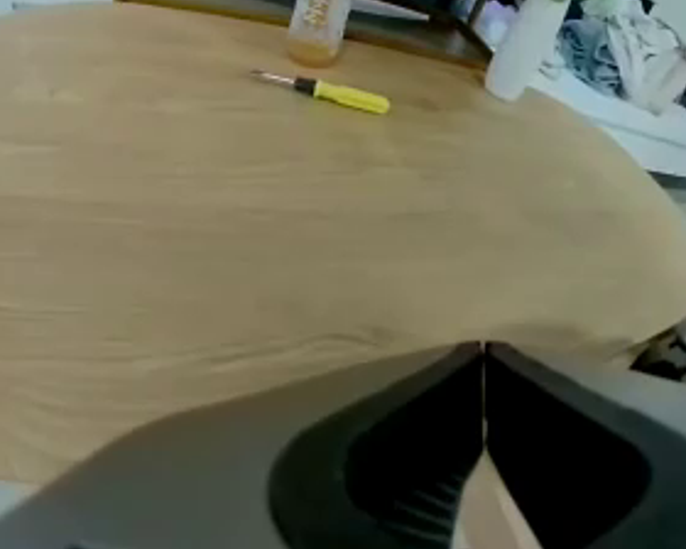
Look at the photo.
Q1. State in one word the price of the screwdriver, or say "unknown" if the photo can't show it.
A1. Unknown

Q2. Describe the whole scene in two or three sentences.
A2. A light brown tabletop with a rounded edge fills most of the view, with a yellow-handled screwdriver lying near its far side. Two bottle-like containers stand toward the back, and a pile of crumpled fabric is visible beyond the table at the upper right. The dark jaws of a gripper take up the bottom of the picture.

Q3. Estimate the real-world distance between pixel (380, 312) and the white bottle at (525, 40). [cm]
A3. 44.6

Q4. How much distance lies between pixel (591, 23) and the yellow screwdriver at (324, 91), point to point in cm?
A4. 117.8

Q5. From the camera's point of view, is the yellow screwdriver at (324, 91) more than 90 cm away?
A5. no

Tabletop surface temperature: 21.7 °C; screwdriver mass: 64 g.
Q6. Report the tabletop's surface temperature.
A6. The tabletop's surface temperature is 21.7 °C.

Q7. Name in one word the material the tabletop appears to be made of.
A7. Wood

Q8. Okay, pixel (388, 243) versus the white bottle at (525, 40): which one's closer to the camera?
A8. pixel (388, 243)

